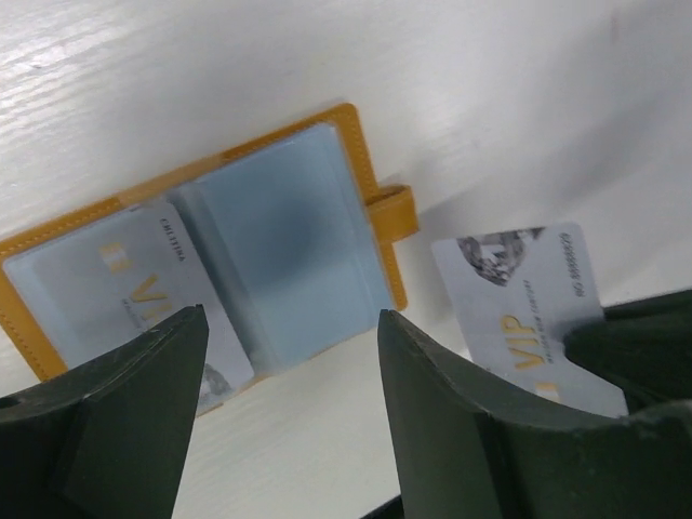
If the gripper swept sideways toward the pale credit card at (x=516, y=273), which of its sides, right or left, would the gripper reach last, as seen from the camera?
=> Right.
If the gripper must move away from the pale credit card at (x=516, y=273), should it shift right or left in this view?
=> Left.
